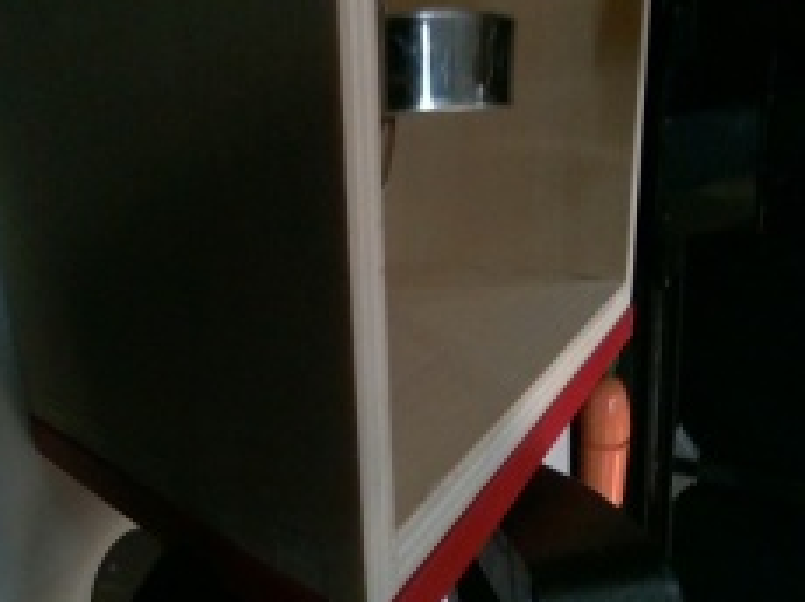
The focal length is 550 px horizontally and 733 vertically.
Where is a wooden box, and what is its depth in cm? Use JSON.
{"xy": [316, 376], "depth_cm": 5.6}
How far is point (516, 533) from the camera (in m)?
0.083
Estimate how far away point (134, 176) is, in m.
0.069
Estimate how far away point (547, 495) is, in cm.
9.2
